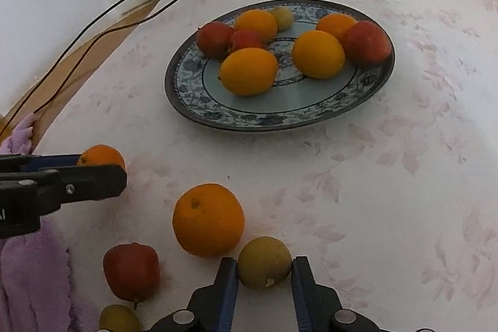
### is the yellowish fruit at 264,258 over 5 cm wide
no

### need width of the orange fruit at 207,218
3.4 cm

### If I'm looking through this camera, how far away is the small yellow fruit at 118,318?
11.4 cm

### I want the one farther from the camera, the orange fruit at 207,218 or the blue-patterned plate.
the blue-patterned plate

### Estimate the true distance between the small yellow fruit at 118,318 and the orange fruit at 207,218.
7.3 cm

